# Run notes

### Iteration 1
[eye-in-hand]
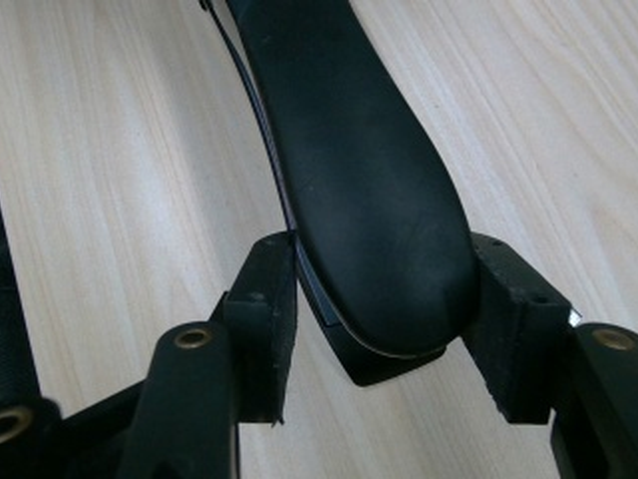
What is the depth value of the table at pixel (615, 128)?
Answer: That's 0.19 meters.

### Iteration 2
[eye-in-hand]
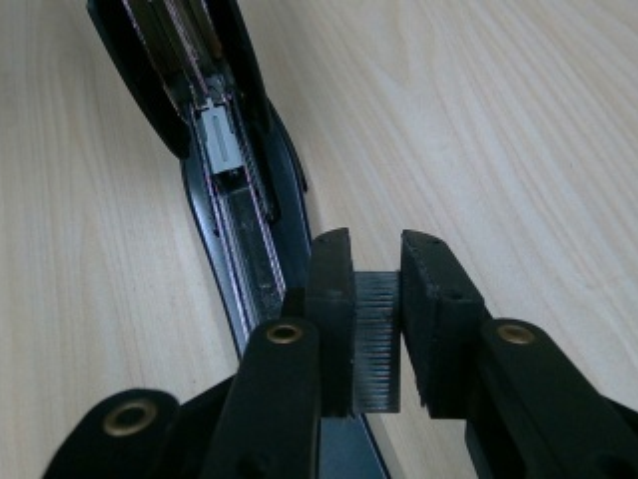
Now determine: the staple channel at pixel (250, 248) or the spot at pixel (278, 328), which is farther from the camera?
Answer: The farther one is the staple channel at pixel (250, 248).
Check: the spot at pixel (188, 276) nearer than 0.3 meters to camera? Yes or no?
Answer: Yes.
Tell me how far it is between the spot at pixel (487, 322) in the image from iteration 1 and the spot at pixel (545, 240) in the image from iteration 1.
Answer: Approximately 0.11 meters.

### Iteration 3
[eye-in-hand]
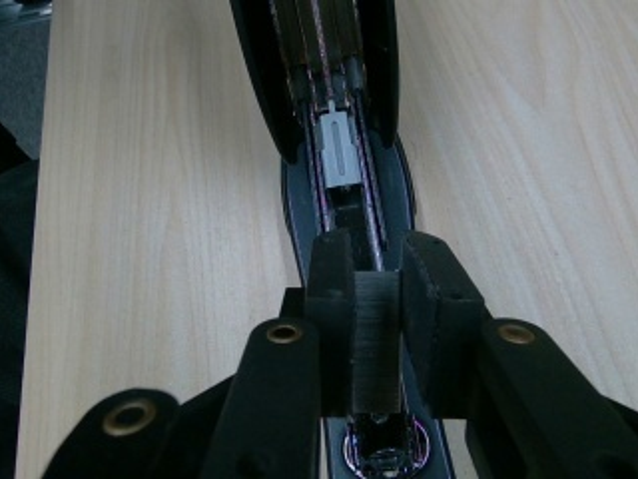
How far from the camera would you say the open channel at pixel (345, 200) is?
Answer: Depth: 0.15 meters.
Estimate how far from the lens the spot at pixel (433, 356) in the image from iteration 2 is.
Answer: Roughly 0.07 meters.
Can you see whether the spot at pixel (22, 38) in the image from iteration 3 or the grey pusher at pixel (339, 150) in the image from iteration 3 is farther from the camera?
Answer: The spot at pixel (22, 38) in the image from iteration 3.
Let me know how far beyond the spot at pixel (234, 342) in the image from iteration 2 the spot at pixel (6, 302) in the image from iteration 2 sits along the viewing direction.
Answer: The spot at pixel (6, 302) in the image from iteration 2 is 0.03 meters farther back.
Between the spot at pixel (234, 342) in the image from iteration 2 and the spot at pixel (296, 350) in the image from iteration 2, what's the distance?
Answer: Somewhere around 0.12 meters.
